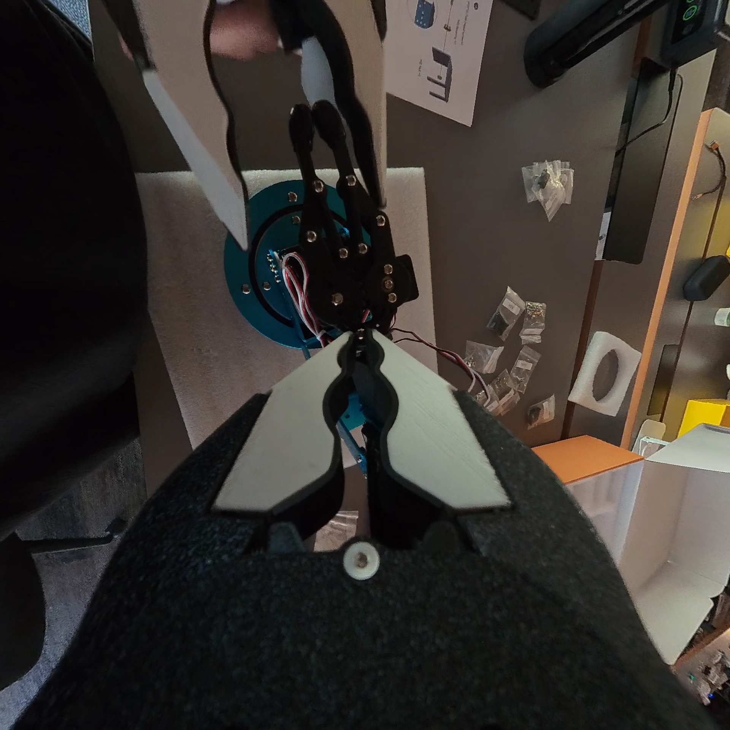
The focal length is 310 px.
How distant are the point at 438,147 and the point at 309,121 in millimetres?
256

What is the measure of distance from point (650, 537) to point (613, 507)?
0.654 feet

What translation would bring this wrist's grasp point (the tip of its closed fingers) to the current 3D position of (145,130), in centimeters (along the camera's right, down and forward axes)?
(-16.9, -16.5, 8.4)

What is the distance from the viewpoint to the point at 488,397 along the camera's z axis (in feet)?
1.32

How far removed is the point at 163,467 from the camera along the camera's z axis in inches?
11.50

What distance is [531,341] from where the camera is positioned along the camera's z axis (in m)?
0.44

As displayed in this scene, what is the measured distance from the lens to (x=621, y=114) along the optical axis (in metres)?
0.41

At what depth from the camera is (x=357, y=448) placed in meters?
0.17

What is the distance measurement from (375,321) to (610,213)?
0.50 metres

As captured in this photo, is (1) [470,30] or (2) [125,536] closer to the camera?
(2) [125,536]

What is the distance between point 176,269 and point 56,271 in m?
0.09

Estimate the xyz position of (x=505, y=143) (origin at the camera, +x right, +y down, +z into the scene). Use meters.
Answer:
(0.163, -0.258, 0.356)

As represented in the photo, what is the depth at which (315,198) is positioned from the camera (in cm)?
13.7

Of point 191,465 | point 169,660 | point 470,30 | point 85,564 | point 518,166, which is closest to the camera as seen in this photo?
point 169,660

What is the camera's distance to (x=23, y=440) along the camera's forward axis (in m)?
0.18

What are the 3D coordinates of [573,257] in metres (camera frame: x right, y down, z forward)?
(0.298, -0.153, 0.437)

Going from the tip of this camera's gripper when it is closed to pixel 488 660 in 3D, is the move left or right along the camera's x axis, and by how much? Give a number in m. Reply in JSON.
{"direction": "right", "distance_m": 0.017}

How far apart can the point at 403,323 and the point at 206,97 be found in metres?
0.27

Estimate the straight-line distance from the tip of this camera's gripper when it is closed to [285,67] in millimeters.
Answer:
271

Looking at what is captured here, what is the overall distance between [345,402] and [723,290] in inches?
65.51

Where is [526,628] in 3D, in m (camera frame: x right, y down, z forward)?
(0.023, 0.038, 0.044)

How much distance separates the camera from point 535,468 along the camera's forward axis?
71 millimetres

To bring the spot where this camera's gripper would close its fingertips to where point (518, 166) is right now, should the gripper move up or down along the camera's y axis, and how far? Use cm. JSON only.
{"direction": "up", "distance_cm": 22.4}

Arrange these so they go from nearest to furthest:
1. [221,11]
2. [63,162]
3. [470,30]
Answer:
[221,11], [63,162], [470,30]

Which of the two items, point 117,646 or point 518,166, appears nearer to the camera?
point 117,646

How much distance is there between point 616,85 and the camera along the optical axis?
0.40 metres

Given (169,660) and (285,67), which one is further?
(285,67)
